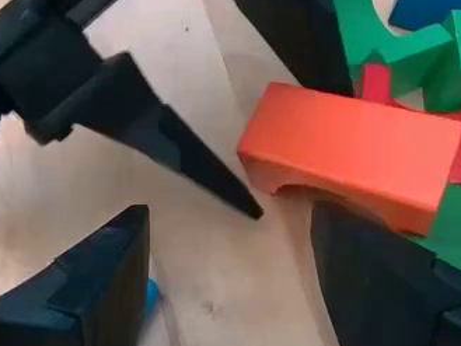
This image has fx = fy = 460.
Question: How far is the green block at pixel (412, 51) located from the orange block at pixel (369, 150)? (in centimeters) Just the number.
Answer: 5.7

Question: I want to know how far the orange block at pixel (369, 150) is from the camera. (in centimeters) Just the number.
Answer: 12.7

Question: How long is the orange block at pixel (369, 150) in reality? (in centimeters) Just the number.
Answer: 5.8

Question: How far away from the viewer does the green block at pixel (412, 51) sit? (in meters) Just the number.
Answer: 0.160

